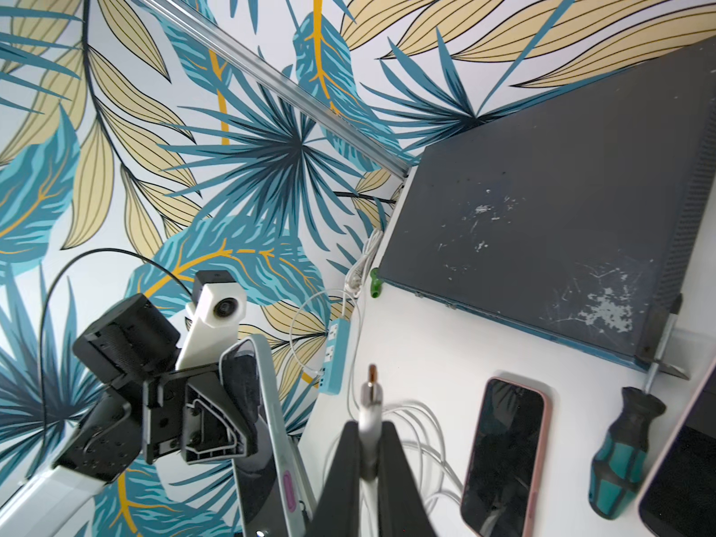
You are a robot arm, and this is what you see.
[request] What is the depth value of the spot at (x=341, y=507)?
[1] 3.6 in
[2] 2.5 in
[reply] 2
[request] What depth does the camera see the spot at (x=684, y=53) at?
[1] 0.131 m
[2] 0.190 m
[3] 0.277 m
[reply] 3
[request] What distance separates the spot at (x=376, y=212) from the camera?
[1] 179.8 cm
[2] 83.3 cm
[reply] 2
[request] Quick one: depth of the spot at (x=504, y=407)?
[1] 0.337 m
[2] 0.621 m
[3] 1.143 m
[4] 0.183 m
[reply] 1
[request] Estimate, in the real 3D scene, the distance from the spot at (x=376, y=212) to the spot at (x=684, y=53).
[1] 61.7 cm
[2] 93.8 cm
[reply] 1
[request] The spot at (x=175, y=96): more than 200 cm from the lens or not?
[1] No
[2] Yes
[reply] 1
